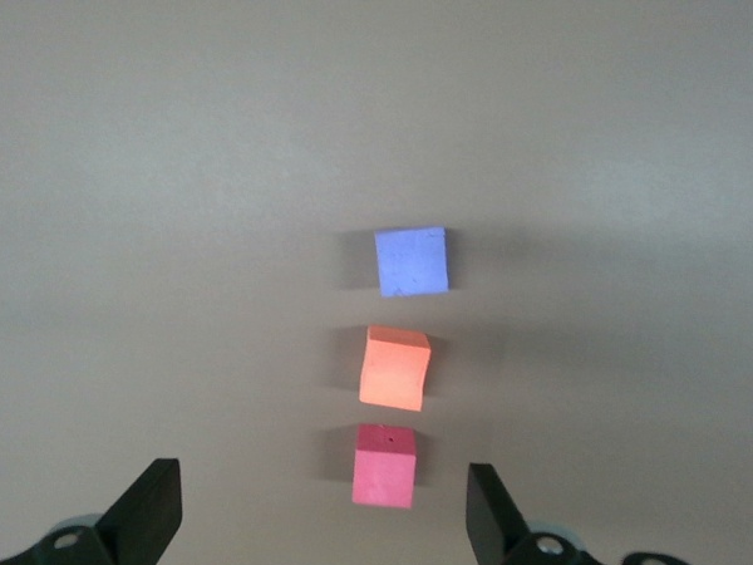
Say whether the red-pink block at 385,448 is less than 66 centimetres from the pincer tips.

Yes

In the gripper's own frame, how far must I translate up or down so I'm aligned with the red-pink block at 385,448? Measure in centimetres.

Down: 10.9 centimetres

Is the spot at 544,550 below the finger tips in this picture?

Yes

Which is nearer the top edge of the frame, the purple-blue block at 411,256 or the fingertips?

The purple-blue block at 411,256

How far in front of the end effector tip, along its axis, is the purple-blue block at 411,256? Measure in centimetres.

About 28.4 centimetres

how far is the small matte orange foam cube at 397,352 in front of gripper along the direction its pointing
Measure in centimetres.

About 29.7 centimetres

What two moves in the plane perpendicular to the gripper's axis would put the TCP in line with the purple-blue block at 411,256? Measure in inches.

Right: 2.4 inches / up: 3.3 inches

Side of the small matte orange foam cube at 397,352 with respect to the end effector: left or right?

Right

